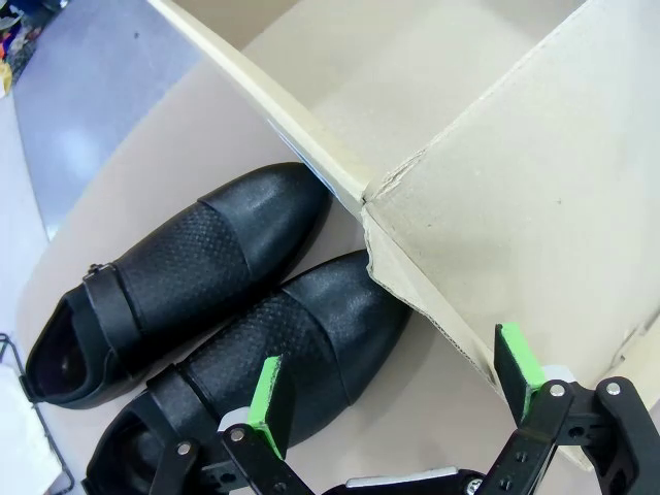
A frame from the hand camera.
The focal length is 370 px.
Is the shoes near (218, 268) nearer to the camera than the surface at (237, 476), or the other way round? the surface at (237, 476)
